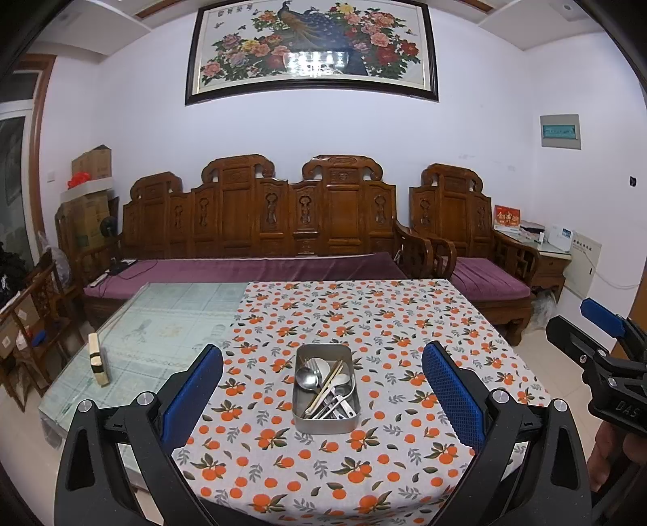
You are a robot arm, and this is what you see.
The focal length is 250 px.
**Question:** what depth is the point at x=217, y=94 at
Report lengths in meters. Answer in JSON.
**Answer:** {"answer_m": 1.287}

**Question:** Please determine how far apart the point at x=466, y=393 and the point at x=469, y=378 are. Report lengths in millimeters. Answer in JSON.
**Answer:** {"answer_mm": 9}

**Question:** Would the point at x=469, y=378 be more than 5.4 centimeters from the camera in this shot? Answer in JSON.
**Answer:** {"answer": true}

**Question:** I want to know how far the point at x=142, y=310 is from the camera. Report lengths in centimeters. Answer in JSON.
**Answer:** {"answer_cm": 75.4}

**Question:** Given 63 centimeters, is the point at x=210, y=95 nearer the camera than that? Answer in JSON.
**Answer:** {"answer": false}

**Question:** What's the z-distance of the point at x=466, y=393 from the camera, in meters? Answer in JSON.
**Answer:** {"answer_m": 0.072}

